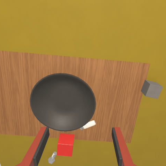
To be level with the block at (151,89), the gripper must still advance 195 millimeters.
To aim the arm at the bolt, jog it 108 millimeters to the left and 281 millimeters down.
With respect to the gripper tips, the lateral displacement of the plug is 8 millimeters to the right.
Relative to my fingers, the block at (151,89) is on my right.
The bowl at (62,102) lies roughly 245 millimeters from the fingertips.
